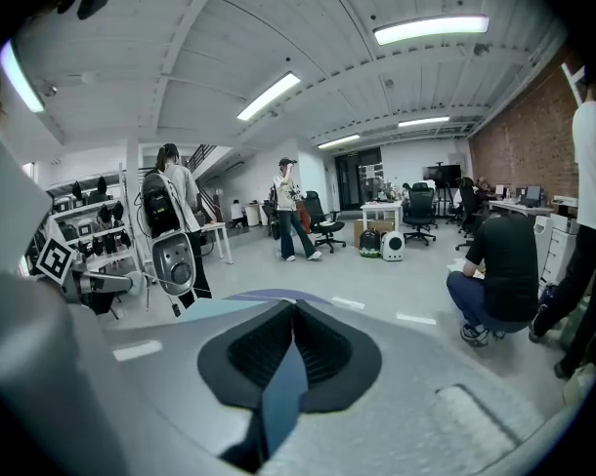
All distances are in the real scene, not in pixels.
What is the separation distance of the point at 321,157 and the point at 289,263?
3892 mm

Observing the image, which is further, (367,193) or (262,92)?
(367,193)

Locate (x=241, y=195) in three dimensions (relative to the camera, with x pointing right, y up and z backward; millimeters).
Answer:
(-2012, 1511, -4938)

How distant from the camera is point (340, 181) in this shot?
5.047 metres

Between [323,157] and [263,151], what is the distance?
2.027 metres

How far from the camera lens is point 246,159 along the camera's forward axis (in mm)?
4457

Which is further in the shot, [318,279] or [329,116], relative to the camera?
[329,116]

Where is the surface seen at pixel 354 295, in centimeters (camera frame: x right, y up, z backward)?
(55.9, -57.4, -138.7)

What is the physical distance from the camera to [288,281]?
1813mm

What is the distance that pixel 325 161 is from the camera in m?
4.665

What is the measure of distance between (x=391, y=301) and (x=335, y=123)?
389.5 centimetres

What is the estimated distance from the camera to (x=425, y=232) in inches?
102.38

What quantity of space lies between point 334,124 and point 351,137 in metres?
0.551

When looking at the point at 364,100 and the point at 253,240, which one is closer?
the point at 364,100

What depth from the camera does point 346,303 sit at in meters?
1.292

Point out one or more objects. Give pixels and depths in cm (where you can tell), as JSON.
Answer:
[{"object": "white table", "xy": [383, 207], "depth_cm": 201.8}, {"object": "brick wall", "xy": [529, 131]}, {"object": "dark screen", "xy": [440, 176]}]

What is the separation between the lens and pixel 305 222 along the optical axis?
3.958 m

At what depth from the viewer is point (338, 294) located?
4.745 ft
